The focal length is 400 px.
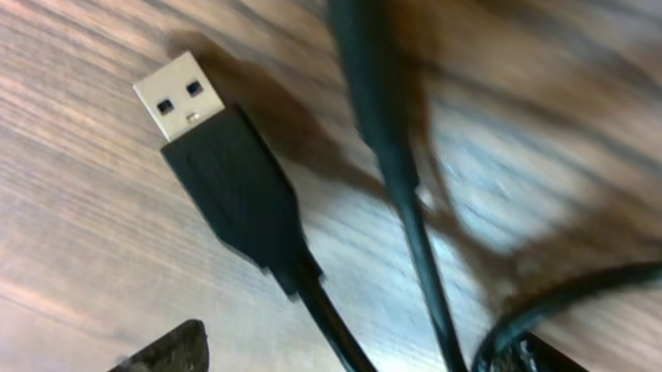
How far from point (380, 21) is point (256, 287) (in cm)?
8.3

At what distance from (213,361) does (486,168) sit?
0.136 metres

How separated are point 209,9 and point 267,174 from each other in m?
0.030

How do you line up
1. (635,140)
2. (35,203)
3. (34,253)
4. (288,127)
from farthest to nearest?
(34,253), (35,203), (288,127), (635,140)

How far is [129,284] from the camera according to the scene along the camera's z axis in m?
0.141

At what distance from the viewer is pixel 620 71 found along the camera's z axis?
0.056 metres

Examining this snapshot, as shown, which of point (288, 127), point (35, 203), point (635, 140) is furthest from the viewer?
point (35, 203)

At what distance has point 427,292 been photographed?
0.090 metres

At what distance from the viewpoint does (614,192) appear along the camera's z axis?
0.066 m

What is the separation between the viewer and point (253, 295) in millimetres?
121

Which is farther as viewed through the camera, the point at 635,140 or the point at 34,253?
the point at 34,253

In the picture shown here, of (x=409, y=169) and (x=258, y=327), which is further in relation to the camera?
(x=258, y=327)

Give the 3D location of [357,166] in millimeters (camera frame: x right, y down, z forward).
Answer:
(5, -4, 81)

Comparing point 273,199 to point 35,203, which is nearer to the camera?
point 273,199

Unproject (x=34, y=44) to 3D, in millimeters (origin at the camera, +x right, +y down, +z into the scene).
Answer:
(-63, -30, 90)

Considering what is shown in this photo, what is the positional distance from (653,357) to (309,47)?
0.100 metres

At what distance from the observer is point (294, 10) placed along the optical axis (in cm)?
6.7

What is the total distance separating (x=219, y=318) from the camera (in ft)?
0.445

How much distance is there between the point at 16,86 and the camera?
0.328 feet

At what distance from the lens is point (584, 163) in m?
0.065

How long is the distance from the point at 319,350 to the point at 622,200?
96 millimetres

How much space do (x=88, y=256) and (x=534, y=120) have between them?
5.51 inches

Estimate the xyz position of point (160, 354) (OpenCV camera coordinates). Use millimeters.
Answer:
(-32, 32, 77)
